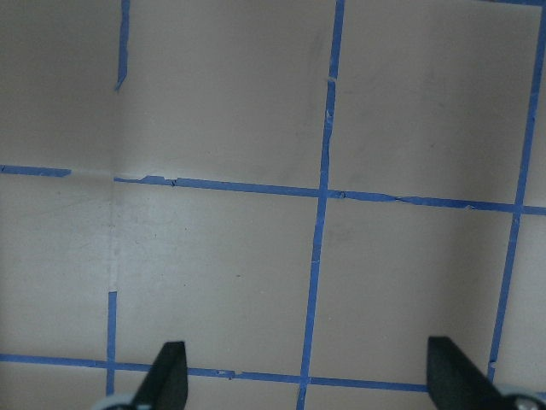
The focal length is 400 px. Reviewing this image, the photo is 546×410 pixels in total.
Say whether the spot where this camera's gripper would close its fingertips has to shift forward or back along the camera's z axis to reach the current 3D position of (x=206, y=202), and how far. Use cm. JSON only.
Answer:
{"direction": "forward", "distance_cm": 31.8}

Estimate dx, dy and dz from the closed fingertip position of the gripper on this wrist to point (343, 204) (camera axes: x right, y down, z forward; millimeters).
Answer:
(71, -58, 319)

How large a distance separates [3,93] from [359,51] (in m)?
0.418

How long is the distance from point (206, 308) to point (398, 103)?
339mm

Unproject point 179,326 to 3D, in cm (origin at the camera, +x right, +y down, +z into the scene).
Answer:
(-11.9, 15.2, 49.6)

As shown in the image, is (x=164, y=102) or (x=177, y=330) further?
(x=177, y=330)

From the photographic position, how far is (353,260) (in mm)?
487

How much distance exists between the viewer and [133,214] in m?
0.479

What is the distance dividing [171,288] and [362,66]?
13.81 inches

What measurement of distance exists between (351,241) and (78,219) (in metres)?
0.331

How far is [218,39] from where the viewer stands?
456 mm

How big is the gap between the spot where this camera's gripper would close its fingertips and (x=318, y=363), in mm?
374

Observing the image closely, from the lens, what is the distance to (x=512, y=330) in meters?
0.498

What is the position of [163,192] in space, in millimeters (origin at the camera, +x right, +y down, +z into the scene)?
(-134, -15, 477)

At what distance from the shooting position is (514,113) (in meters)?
0.467

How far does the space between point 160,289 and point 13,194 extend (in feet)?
0.689

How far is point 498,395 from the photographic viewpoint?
112 millimetres

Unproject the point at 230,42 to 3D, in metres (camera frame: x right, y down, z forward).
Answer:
(-0.051, -0.187, 0.456)

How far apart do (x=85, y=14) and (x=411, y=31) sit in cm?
37.4

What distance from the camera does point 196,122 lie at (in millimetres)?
467

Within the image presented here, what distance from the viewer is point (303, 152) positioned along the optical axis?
18.57 inches

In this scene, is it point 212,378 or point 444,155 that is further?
point 212,378

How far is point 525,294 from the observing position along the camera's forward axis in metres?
0.493

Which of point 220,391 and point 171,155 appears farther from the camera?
point 220,391

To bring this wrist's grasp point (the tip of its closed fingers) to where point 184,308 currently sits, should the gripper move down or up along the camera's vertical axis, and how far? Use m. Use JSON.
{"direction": "down", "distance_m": 0.071}
